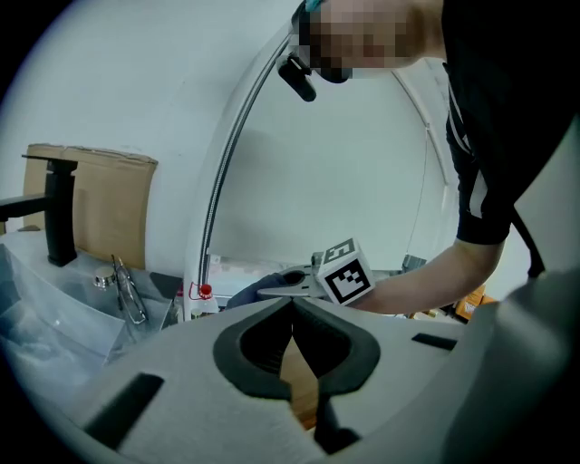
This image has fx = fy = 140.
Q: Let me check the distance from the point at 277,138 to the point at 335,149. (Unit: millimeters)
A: 289 millimeters
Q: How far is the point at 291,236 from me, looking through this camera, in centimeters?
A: 58.2 centimeters
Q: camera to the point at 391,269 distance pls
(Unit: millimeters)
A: 1095 millimeters
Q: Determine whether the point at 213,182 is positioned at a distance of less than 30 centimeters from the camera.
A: No
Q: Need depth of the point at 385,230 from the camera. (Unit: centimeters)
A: 89.5 centimeters
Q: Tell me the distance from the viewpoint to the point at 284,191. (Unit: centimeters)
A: 52.5 centimeters
